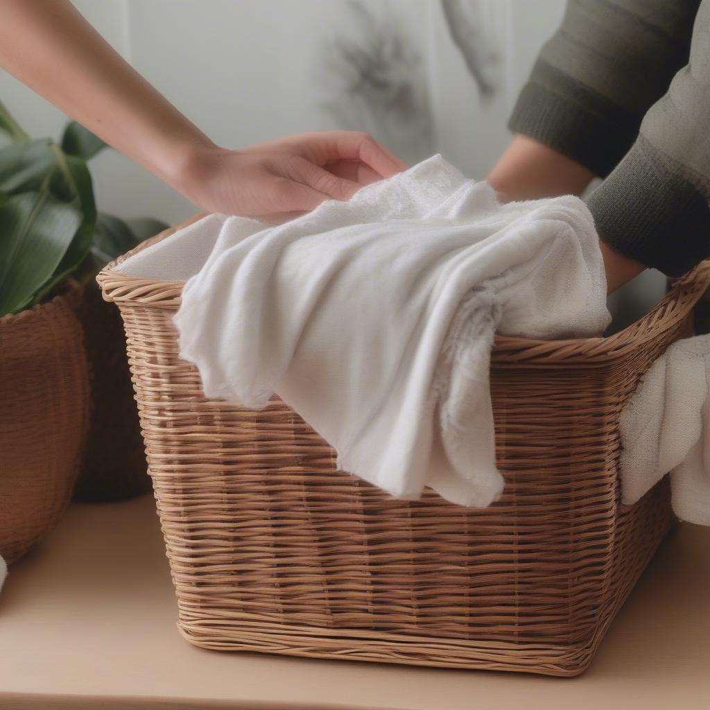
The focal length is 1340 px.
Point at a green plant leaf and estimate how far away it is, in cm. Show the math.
Pixel: (84, 208)
Endpoints: (38, 301), (81, 158)
Apparent size = √((81 − 38)² + (301 − 158)²) = 149 px
Actual size ≈ 11.2 cm
Depth = focal length × actual size / apparent size = 1340 × 11.2 / 149 = 100.7 cm
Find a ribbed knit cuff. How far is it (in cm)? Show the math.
Pixel: (573, 120)
Endpoints: (522, 91), (627, 150)
Apparent size = √((627 − 522)² + (150 − 91)²) = 120 px
Actual size ≈ 9.0 cm
Depth = focal length × actual size / apparent size = 1340 × 9.0 / 120 = 100.5 cm
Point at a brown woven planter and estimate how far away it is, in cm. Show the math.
Pixel: (110, 410)
Endpoints: (93, 282), (116, 499)
Apparent size = √((116 − 93)² + (499 − 282)²) = 218 px
Actual size ≈ 17.4 cm
Depth = focal length × actual size / apparent size = 1340 × 17.4 / 218 = 107.0 cm
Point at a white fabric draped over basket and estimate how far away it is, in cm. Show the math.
Pixel: (385, 315)
Endpoints: (176, 326), (605, 308)
Apparent size = √((605 − 176)² + (326 − 308)²) = 429 px
Actual size ≈ 24.1 cm
Depth = focal length × actual size / apparent size = 1340 × 24.1 / 429 = 75.3 cm
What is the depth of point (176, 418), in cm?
82.7
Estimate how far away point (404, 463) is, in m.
0.720
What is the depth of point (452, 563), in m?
0.809
